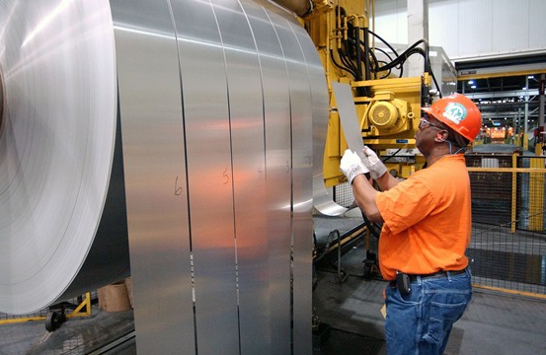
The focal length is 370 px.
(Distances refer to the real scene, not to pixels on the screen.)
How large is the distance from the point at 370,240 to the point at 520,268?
2.36 metres

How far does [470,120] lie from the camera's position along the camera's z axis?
2.02m

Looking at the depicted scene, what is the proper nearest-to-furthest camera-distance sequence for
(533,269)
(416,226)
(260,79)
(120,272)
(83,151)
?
(83,151) → (120,272) → (260,79) → (416,226) → (533,269)

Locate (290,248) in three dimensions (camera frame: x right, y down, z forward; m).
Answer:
(0.09, 0.38, 1.96)

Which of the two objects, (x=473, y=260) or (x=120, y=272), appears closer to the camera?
(x=120, y=272)

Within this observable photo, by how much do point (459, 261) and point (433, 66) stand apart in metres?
5.19

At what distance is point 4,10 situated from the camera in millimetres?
1141

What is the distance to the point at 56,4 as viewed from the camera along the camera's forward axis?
3.31 ft

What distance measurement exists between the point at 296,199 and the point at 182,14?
1.09 meters

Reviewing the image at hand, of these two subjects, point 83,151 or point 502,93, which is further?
point 502,93

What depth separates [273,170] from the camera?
174cm

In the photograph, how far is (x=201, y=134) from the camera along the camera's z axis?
126cm

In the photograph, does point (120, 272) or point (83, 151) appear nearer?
point (83, 151)

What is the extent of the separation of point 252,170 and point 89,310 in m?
3.67

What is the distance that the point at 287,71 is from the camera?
1.90 metres

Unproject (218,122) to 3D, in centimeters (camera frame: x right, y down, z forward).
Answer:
(-20, -20, 134)

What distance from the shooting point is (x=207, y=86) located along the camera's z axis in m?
1.29

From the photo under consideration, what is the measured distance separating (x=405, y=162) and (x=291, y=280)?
3.48 meters

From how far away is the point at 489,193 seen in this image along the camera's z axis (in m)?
7.17

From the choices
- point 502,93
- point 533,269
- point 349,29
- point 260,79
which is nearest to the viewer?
point 260,79

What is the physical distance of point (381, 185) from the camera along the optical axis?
102 inches

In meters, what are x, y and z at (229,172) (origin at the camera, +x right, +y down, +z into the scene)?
(-0.17, -0.02, 1.41)

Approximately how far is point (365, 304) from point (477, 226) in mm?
4345
